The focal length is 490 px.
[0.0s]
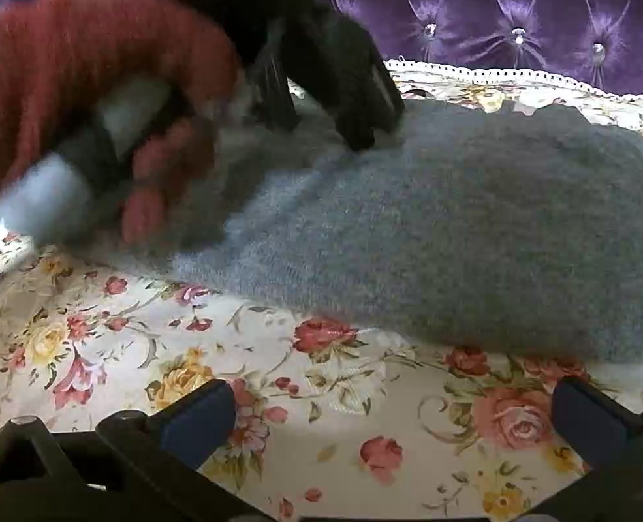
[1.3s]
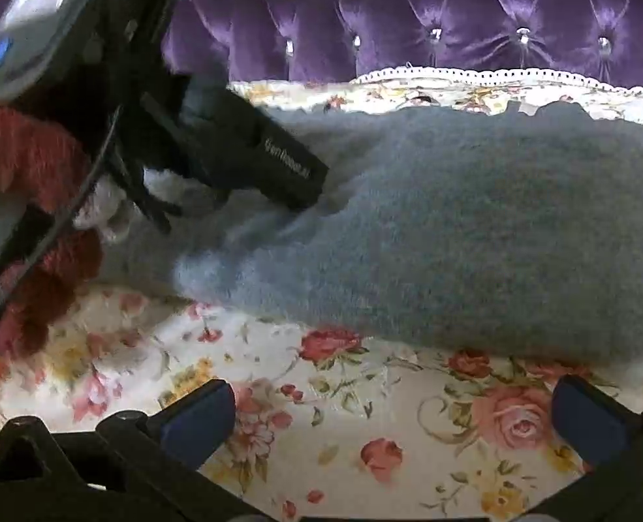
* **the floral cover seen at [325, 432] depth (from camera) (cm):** 14
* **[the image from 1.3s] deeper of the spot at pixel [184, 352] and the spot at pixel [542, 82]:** spot at pixel [542, 82]
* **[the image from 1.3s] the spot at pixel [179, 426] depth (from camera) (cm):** 10
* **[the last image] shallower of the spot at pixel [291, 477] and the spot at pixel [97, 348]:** spot at pixel [291, 477]
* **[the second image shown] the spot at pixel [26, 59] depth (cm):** 12
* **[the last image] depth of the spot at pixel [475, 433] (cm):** 12
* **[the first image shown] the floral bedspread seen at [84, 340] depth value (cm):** 17
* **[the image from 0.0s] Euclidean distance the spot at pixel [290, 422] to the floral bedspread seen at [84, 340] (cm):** 9
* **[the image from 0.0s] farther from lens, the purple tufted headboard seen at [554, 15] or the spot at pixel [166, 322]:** purple tufted headboard seen at [554, 15]
